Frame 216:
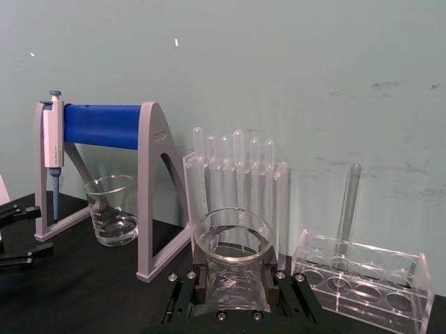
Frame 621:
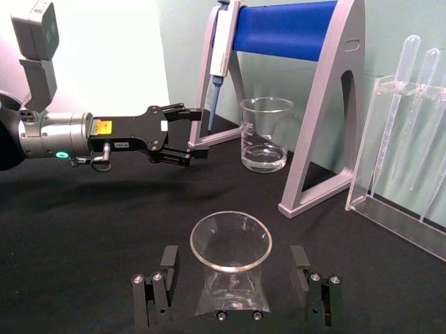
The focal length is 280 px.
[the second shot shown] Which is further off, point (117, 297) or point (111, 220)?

Point (111, 220).

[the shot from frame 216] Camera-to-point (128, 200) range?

About 51.9 cm.

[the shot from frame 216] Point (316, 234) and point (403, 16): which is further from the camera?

Point (316, 234).

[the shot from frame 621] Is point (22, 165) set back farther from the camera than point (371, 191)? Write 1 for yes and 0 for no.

1

